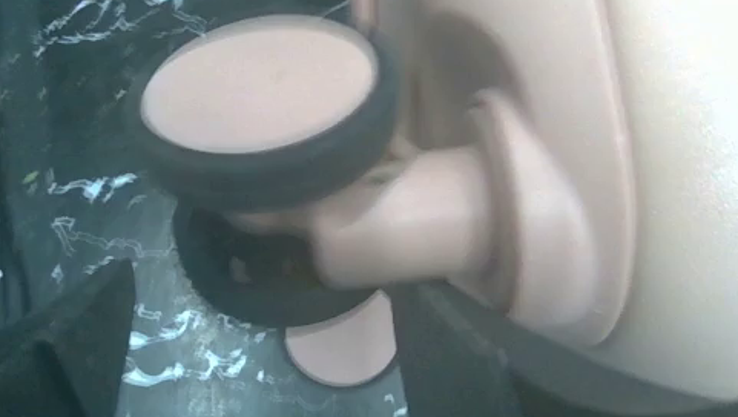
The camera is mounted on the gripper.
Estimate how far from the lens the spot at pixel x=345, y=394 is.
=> It's 32.0 cm away.
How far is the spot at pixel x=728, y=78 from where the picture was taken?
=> 9.6 cm from the camera.
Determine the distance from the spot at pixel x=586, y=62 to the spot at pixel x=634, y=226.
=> My estimate is 2.5 cm.
